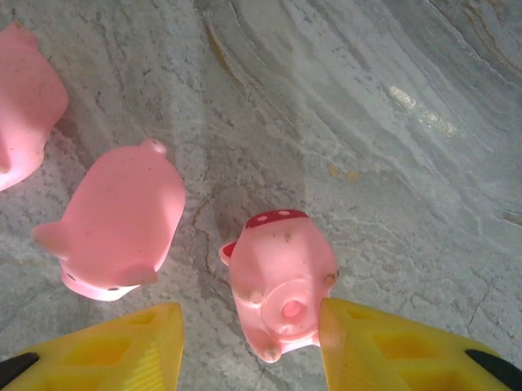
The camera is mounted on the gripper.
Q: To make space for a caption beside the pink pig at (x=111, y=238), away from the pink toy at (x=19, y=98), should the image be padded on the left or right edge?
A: right
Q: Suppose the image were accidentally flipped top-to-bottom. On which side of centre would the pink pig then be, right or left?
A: left
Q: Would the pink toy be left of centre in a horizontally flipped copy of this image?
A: no
